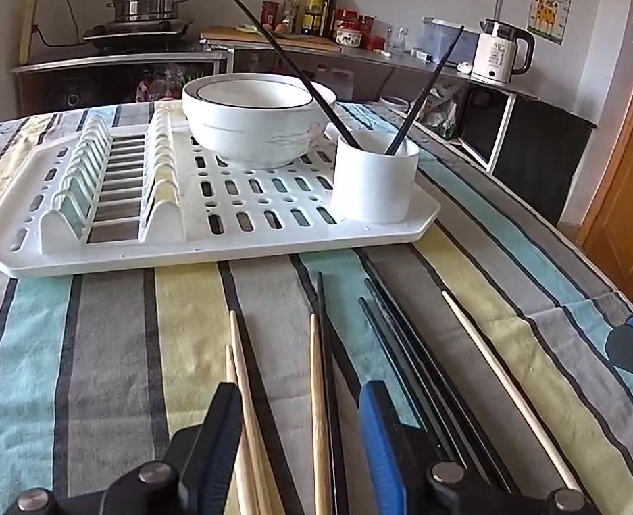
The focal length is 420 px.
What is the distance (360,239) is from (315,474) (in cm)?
17.7

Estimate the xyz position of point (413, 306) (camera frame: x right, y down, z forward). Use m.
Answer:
(0.066, 0.033, 0.276)

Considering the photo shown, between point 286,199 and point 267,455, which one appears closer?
point 267,455

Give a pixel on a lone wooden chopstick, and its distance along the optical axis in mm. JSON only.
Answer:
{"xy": [510, 388], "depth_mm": 224}

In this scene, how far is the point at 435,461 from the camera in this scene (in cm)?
8.0

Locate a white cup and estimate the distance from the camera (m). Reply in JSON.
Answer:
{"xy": [373, 186], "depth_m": 0.319}

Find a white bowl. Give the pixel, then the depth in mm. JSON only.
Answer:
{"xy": [251, 119], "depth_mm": 340}

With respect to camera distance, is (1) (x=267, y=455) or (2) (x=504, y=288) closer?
(1) (x=267, y=455)

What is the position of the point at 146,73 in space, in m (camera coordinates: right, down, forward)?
(-0.566, -0.637, 1.234)

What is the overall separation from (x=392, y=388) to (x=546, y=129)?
6.314 ft

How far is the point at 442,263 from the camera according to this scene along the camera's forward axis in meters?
0.326

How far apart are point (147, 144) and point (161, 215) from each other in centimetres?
20.2

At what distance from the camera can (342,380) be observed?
0.217 m

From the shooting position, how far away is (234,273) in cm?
27.6

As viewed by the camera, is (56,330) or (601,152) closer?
(56,330)

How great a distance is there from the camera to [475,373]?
9.21 inches

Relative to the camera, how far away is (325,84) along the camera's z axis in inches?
61.17

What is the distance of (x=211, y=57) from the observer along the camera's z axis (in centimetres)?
111.9

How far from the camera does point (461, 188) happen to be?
1.534 feet

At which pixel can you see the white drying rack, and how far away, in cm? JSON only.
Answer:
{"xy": [35, 240], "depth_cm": 25.7}

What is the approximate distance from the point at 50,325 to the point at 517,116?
1.925 m
